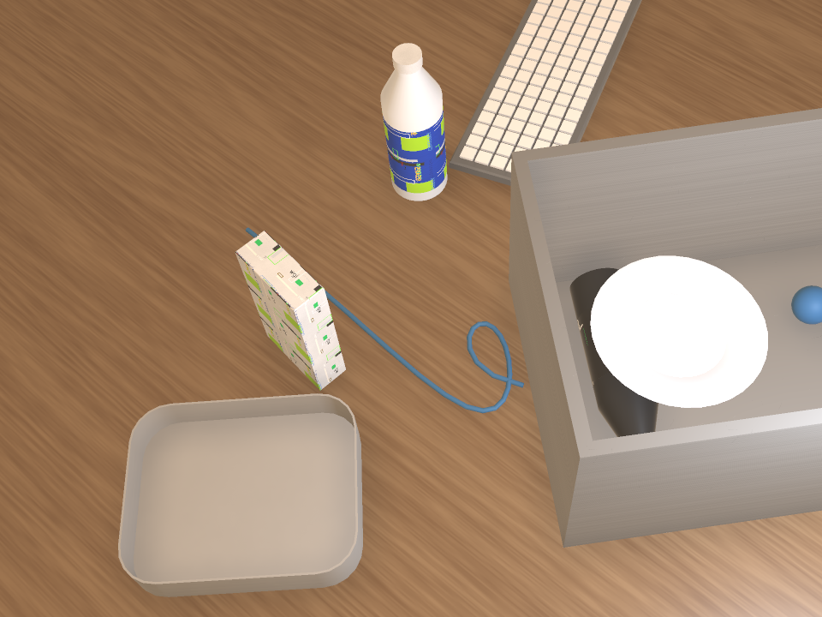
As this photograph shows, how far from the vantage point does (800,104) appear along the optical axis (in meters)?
1.223

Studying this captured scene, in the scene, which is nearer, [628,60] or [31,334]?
[31,334]

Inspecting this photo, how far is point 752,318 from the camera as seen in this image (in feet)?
3.301

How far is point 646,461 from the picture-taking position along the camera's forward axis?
80.8cm

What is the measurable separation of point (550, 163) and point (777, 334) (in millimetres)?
324

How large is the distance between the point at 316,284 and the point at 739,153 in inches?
16.18

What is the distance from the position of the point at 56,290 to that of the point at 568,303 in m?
0.570

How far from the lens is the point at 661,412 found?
3.388 feet

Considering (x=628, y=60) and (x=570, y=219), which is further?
(x=628, y=60)

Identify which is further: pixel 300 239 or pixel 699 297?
pixel 300 239

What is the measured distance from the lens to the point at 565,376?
2.690 ft

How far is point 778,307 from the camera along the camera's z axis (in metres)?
1.084

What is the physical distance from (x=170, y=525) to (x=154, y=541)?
0.021 metres

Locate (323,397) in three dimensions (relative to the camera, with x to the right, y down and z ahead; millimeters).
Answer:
(-87, 88, 1025)

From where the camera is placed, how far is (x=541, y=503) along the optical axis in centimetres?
99.7

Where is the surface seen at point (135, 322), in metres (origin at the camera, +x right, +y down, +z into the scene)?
(-0.302, 0.015, 1.133)

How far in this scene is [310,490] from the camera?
3.335 ft
